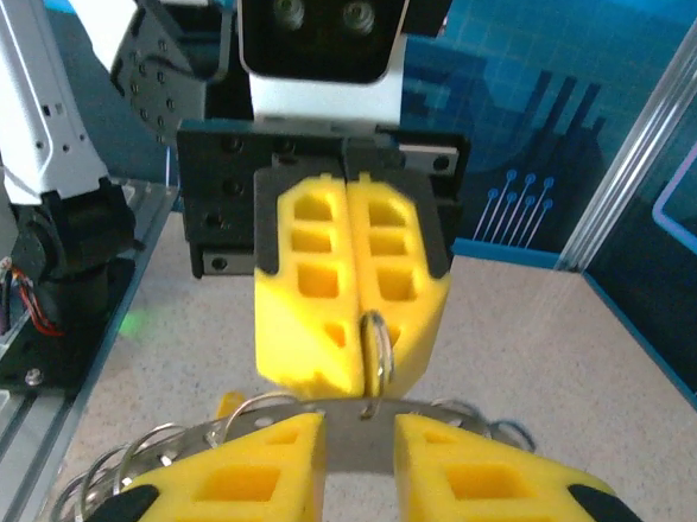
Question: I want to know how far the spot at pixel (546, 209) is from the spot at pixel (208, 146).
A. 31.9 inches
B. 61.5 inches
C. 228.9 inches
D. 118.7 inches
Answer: A. 31.9 inches

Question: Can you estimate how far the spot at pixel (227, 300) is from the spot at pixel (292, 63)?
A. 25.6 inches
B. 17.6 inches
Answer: B. 17.6 inches

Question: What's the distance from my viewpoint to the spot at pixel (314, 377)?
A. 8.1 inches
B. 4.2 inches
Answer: B. 4.2 inches

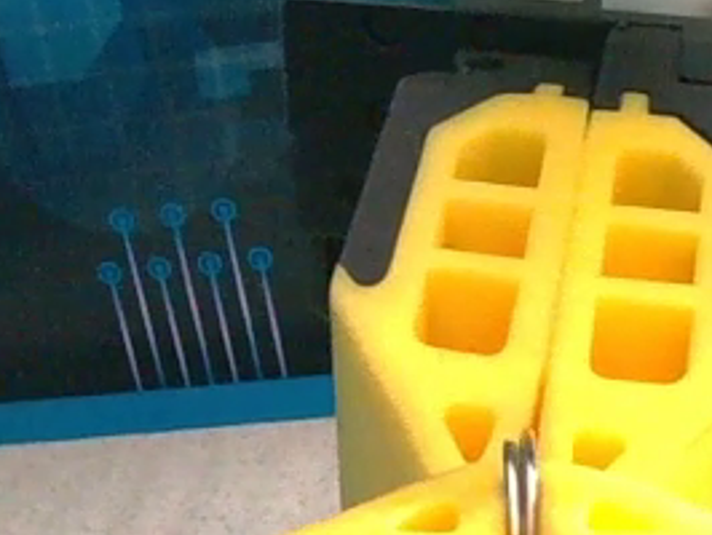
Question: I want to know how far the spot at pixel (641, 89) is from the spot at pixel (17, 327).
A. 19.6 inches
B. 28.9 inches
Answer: B. 28.9 inches

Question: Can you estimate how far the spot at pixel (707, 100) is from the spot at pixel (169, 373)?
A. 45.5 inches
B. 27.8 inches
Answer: B. 27.8 inches

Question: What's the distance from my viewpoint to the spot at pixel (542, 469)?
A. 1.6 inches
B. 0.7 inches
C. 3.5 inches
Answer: C. 3.5 inches

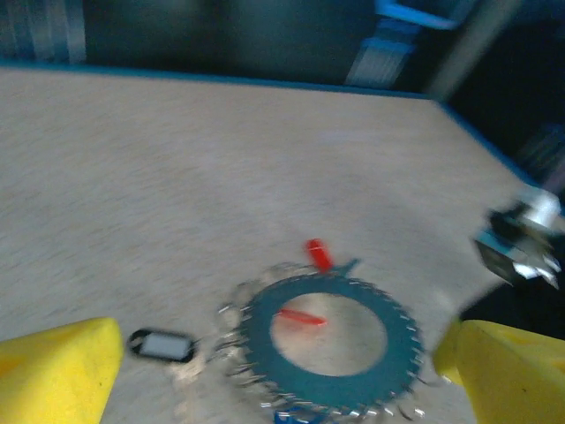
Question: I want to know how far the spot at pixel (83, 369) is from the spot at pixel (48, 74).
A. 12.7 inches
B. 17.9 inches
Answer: B. 17.9 inches

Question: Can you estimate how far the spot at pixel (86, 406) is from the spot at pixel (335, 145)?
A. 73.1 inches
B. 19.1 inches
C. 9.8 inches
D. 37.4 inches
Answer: B. 19.1 inches

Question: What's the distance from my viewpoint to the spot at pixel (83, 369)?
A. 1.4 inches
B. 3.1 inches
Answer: B. 3.1 inches

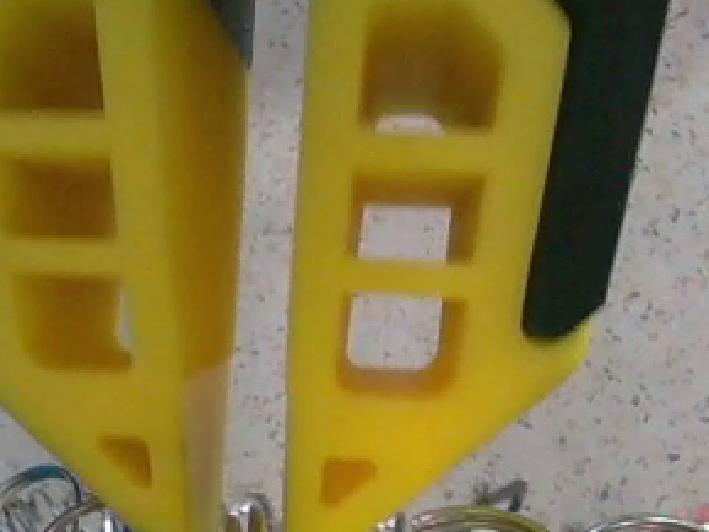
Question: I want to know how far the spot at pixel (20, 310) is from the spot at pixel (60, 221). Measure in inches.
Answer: 0.3 inches.

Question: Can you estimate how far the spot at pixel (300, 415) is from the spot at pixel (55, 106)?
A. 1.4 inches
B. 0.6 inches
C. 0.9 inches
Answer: A. 1.4 inches

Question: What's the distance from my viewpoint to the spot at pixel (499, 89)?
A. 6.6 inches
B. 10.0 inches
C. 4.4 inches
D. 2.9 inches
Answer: D. 2.9 inches

